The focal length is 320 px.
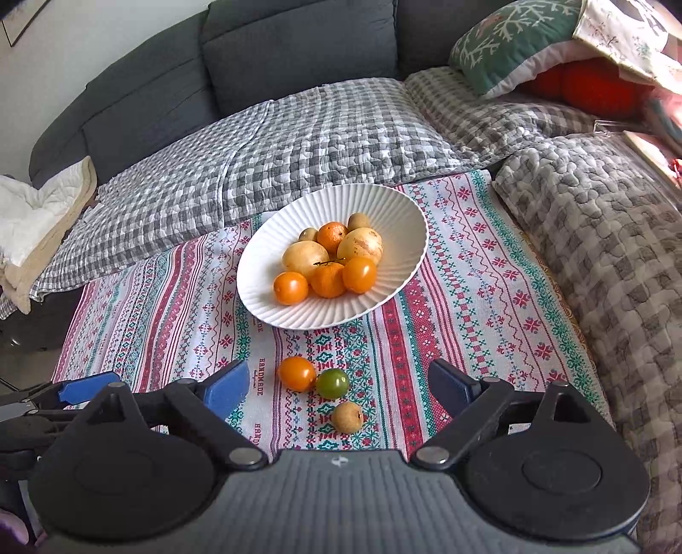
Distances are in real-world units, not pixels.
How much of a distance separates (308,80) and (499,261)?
72.4 cm

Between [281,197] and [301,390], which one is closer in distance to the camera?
[301,390]

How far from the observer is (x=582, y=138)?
0.961 ft

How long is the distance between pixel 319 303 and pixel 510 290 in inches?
7.23

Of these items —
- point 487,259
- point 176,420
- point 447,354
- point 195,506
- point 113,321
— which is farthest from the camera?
point 113,321

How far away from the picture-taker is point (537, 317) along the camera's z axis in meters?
0.245

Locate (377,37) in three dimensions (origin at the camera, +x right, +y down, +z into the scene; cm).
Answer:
(10.1, -65.7, 63.1)

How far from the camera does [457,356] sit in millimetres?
250

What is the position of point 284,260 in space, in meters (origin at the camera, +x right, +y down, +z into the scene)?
(-0.057, -0.030, 0.330)

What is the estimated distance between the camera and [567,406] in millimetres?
70

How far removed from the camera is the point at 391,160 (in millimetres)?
403

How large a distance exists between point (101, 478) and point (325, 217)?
0.374 m

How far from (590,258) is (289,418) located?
315mm

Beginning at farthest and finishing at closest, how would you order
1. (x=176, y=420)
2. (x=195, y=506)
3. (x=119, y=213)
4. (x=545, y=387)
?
1. (x=119, y=213)
2. (x=545, y=387)
3. (x=176, y=420)
4. (x=195, y=506)

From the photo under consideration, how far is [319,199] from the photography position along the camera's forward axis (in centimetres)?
39.6

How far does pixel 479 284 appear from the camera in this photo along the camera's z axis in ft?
0.906

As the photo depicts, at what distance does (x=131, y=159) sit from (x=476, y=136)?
1.056m

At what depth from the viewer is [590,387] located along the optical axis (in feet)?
0.609

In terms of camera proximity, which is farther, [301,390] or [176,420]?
[301,390]

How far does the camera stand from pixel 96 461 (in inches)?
1.60

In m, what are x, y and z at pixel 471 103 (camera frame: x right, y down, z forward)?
(0.230, -0.322, 0.445)

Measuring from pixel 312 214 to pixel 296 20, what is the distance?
664 mm

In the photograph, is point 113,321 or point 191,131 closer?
point 113,321
